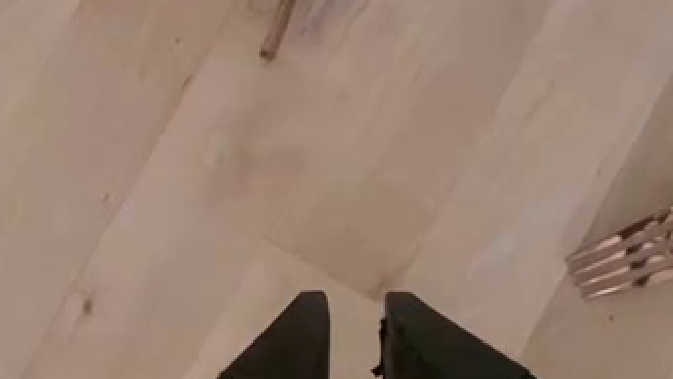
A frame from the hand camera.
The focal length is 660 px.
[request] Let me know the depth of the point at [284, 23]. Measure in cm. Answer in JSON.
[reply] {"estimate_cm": 22.4}
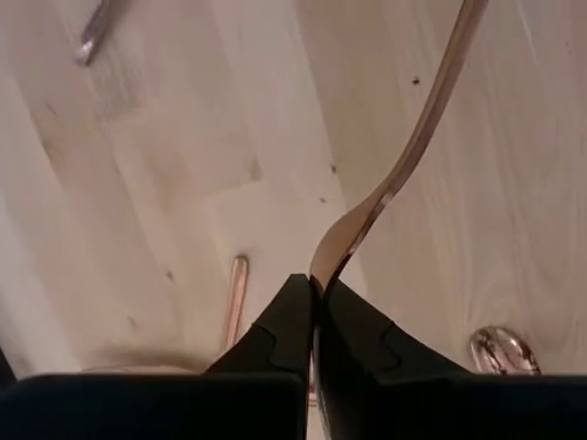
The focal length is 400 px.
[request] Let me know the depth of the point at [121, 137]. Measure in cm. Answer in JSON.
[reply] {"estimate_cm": 25.8}
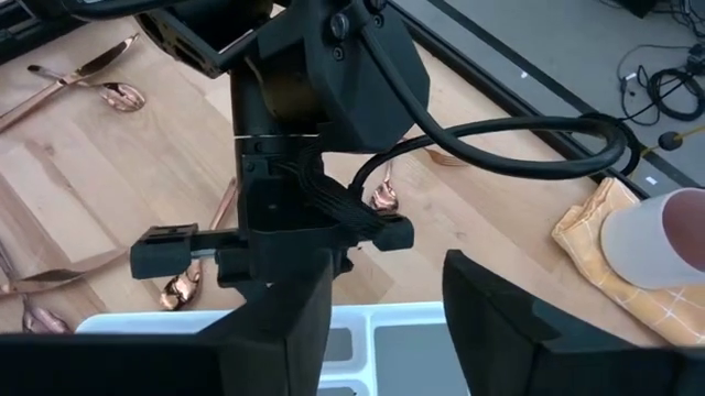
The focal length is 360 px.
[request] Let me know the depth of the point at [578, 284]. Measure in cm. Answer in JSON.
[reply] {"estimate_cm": 42.8}
